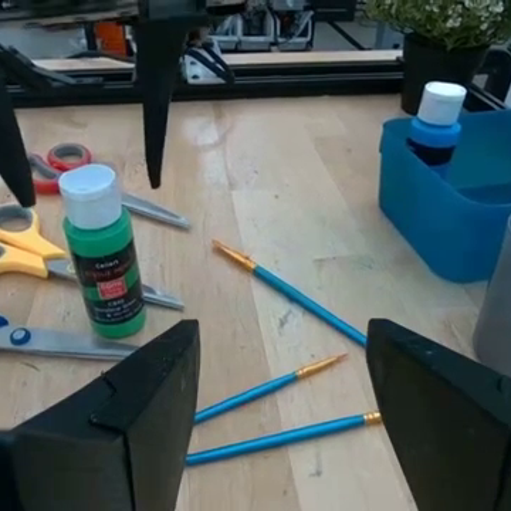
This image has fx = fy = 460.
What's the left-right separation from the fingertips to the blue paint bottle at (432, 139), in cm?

Right: 12.3 centimetres.

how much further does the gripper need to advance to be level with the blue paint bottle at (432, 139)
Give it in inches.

9.1 inches.

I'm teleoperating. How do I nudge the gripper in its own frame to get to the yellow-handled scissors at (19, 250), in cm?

Left: 16.2 centimetres, down: 5.0 centimetres, forward: 20.3 centimetres.

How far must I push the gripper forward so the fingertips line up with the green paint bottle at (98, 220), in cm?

11.7 centimetres.

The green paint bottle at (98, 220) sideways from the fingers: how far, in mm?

Left: 78 millimetres.

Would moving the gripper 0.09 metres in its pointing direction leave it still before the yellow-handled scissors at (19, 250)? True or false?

True.

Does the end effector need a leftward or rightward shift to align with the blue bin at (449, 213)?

Right.

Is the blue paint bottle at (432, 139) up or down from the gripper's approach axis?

Up.

